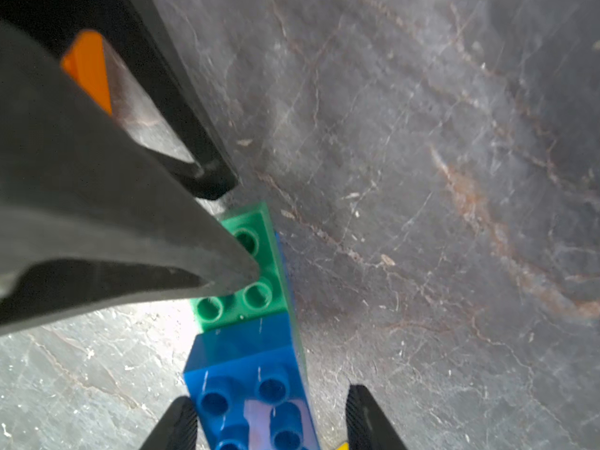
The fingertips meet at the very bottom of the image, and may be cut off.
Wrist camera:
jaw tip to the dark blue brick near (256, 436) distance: 5 mm
